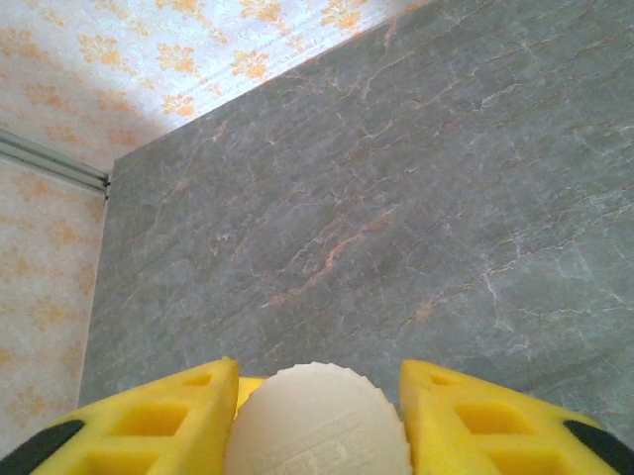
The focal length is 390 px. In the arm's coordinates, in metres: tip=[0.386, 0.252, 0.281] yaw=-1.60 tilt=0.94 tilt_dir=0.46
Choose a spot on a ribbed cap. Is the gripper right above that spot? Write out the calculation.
Ribbed cap: at (317, 426)
Going straight down, the gripper lands at: (322, 379)
Gap right in the picture ≈ 0.008 m
Gap up in the picture ≈ -0.009 m
Picture right, in the arm's axes = (cos(yaw), sin(yaw)) = (cos(-1.60), sin(-1.60)) = (-0.029, -1.000)
Picture up, in the arm's axes = (-sin(yaw), cos(yaw)) = (1.000, -0.029)
Move = gap right * picture right + gap up * picture up = 0.008 * (-0.029, -1.000) + (-0.009) * (1.000, -0.029) = (-0.009, -0.008) m
New position = tip + move = (0.386, 0.252) + (-0.009, -0.008) = (0.377, 0.244) m
Distance to move = sqrt((-0.009)^2 + (-0.008)^2) = 0.012 m
Lined up (within 0.02 m)? 0.012 < 0.02, so yes
